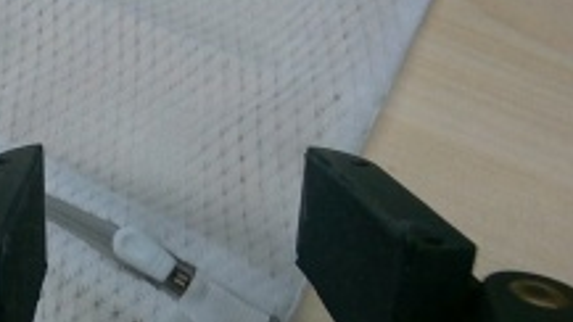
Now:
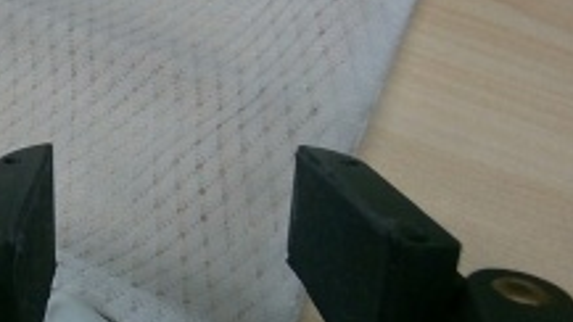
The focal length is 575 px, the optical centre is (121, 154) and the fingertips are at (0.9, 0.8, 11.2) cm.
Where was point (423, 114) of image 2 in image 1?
[425, 106]
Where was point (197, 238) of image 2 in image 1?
[237, 196]
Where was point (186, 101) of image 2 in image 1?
[231, 85]
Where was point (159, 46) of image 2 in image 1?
[210, 39]
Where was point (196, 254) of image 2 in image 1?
[236, 208]
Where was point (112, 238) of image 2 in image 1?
[167, 192]
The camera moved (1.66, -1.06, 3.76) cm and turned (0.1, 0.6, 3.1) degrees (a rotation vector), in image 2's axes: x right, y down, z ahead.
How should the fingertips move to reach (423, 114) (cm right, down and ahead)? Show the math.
Same point in image 1: (425, 106)
Lens distortion: small
Without the rotation = (425, 106) rotated by (-0.1, -0.6, -3.1) degrees = (414, 91)
Shift in y = 91 − 114 = -23 px
Pixels from centre = 91 − 154 = -63 px
Depth = (focal length × move down − pixels from centre × move ahead) / shift = (575 × (-1.06) − (-63) × 3.76) / (-23) = (-609.5 − (-236.88)) / (-23) = -372.62 / (-23) = 16.2 cm
Right of the camera = (x − centre x) × depth / focal length = (423 − 121) × 16.2 / 575 = 8.5 cm
Down from the camera = (y − centre y) × depth / focal length = (114 − 154) × 16.2 / 575 = -1.1 cm
Offset = (right, down, depth) − fingertips = (8.5, -1.1, 16.2) − (0.9, 0.8, 11.2) = (7.6, -1.9, 5.0) cm
Between the fingers? no
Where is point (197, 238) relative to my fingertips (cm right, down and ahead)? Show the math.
Same point in image 1: (237, 196)
Lens distortion: small
Without the rotation = (237, 196) rotated by (-0.1, -0.6, -3.1) degrees = (233, 191)
Shift in y = 191 − 238 = -47 px
Pixels from centre = 191 − 154 = 37 px
Depth = (focal length × move down − pixels from centre × move ahead) / shift = (575 × (-1.06) − 37 × 3.76) / (-47) = (-609.5 − 139.12) / (-47) = -748.62 / (-47) = 15.9 cm
Right of the camera = (x − centre x) × depth / focal length = (197 − 121) × 15.9 / 575 = 2.1 cm
Down from the camera = (y − centre y) × depth / focal length = (238 − 154) × 15.9 / 575 = 2.3 cm
Offset = (right, down, depth) − fingertips = (2.1, 2.3, 15.9) − (0.9, 0.8, 11.2) = (1.2, 1.5, 4.7) cm
Between the fingers? no
